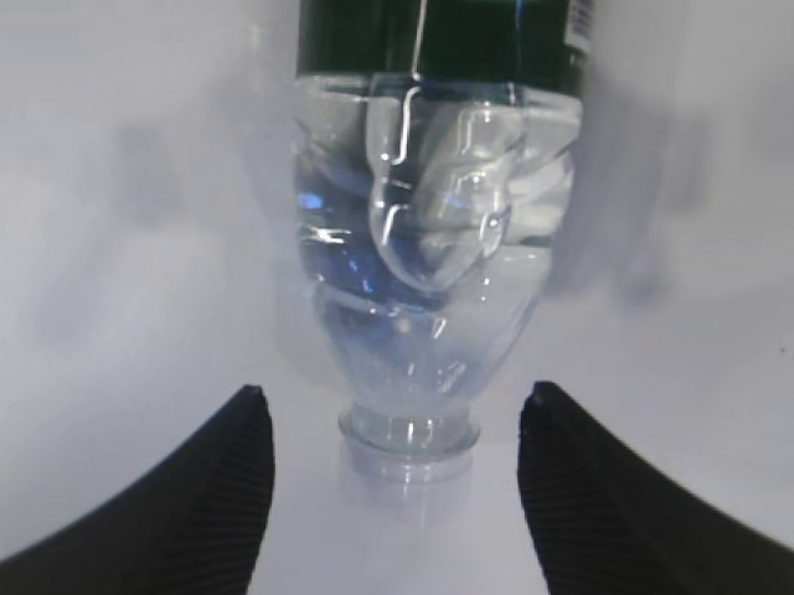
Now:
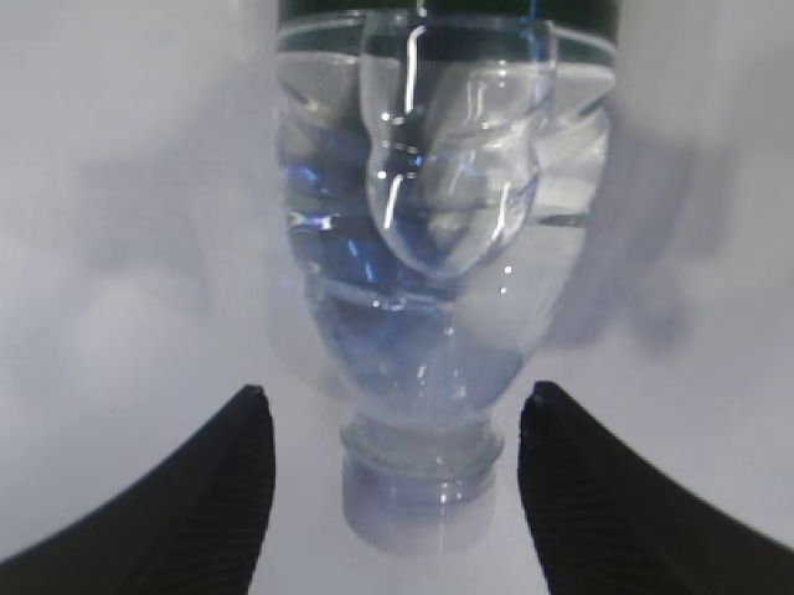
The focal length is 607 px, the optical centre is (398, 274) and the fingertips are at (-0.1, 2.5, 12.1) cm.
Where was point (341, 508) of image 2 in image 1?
[338, 486]
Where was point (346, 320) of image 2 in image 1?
[346, 323]
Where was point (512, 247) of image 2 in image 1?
[491, 263]
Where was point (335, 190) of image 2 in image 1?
[339, 210]
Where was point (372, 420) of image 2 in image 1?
[366, 410]
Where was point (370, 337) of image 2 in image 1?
[367, 339]
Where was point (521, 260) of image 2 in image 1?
[498, 274]
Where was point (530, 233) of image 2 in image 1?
[506, 251]
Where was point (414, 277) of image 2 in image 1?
[407, 289]
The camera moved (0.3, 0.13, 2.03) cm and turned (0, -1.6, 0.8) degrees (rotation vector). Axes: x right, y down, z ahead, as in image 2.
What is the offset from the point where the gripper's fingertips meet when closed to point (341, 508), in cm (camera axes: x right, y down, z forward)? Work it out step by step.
Same point in image 1: (338, 486)
Lens distortion: small
Without the rotation = (338, 486) rotated by (0, 1.6, -0.8) degrees = (358, 486)
Parallax in y = 486 - 508 = -22 px
Pixels from centre = 486 - 274 = 212 px
Depth = (focal length * move down - pixels from centre * move ahead) / parallax = (607 * 0.13 - 212 * 2.03) / (-22) = (78.91 - 430.36) / (-22) = -351.45 / (-22) = 16.0 cm
Right of the camera = (x - centre x) * depth / focal length = (341 - 398) * 16.0 / 607 = -1.5 cm
Down from the camera = (y - centre y) * depth / focal length = (508 - 274) * 16.0 / 607 = 6.2 cm
From the fingertips = (right, down, depth) - fingertips = (-1.5, 6.2, 16.0) - (-0.1, 2.5, 12.1) = (-1.4, 3.7, 3.9) cm
Between the fingers? no
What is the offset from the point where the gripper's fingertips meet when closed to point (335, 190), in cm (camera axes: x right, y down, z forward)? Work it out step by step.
Same point in image 1: (339, 210)
Lens distortion: small
Without the rotation = (339, 210) rotated by (0, 1.6, -0.8) degrees = (355, 211)
Parallax in y = 211 - 190 = 21 px
Pixels from centre = 211 - 274 = -63 px
Depth = (focal length * move down - pixels from centre * move ahead) / parallax = (607 * 0.13 - (-63) * 2.03) / 21 = (78.91 - (-127.89)) / 21 = 206.8 / 21 = 9.8 cm
Right of the camera = (x - centre x) * depth / focal length = (335 - 398) * 9.8 / 607 = -1.0 cm
Down from the camera = (y - centre y) * depth / focal length = (190 - 274) * 9.8 / 607 = -1.4 cm
From the fingertips = (right, down, depth) - fingertips = (-1.0, -1.4, 9.8) - (-0.1, 2.5, 12.1) = (-0.9, -3.9, -2.3) cm
Between the fingers? no
